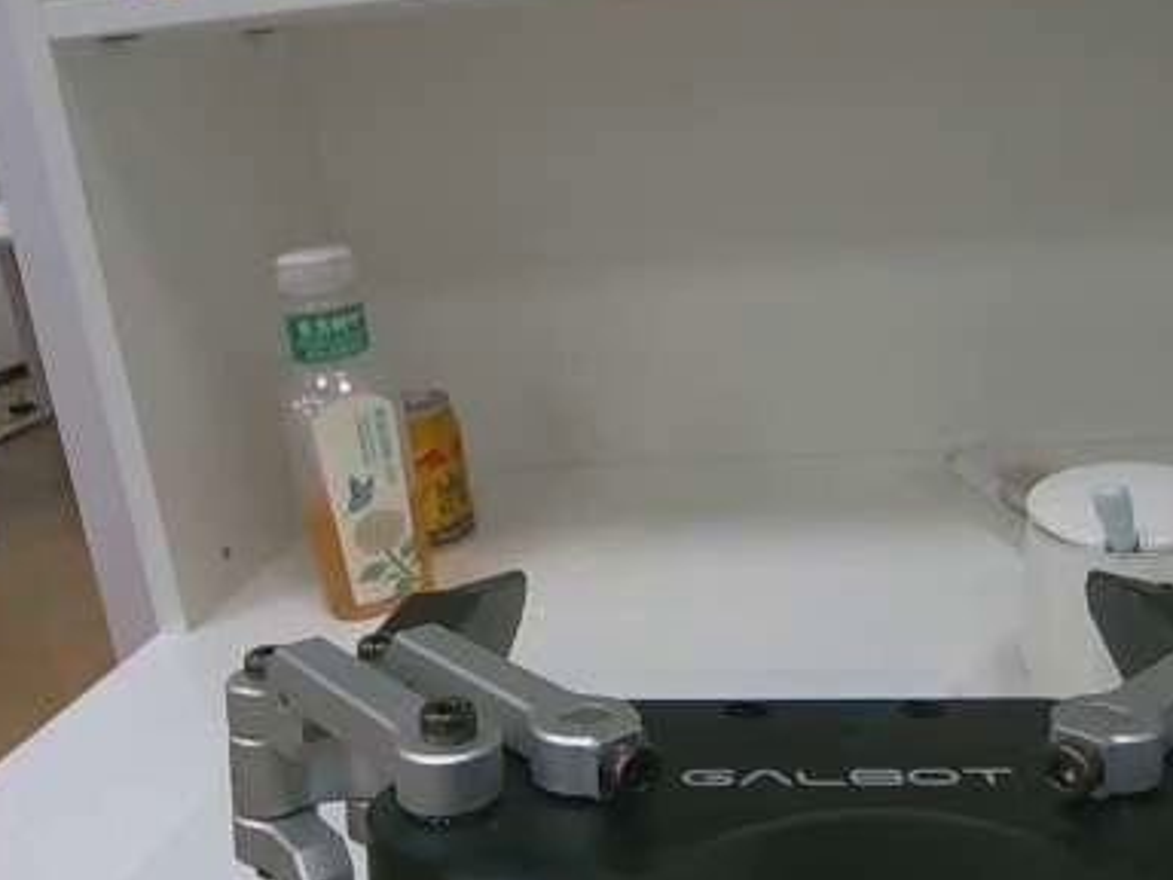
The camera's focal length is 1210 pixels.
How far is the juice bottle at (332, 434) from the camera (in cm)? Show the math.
Physical span ≈ 5.7 cm
Edges: (293, 441), (401, 422)
Span in pixels = sqrt((401 - 293)^2 + (441 - 422)^2) = 110 px
Depth = focal length * physical span / span in pixels = 1210 * 5.7 / 110 = 62.7 cm
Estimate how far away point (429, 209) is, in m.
0.839
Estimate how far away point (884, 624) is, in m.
0.605
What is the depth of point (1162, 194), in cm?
76.1
